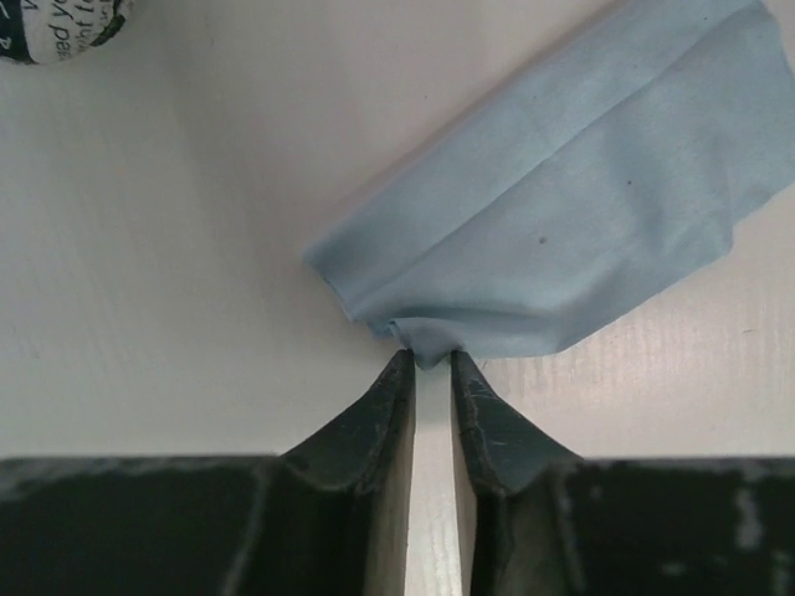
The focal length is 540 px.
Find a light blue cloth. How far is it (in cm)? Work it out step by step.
Pixel: (579, 195)
Opposite edges: (376, 332), (783, 54)
Size in pixels = √((783 - 376)² + (332 - 54)²) = 493 px
Actual size ≈ 13.2 cm
Depth = focal length · actual size / size in pixels = 540 · 13.2 / 493 = 14.5 cm
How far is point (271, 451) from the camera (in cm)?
15.7
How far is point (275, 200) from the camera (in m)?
0.139
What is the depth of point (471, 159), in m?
0.140
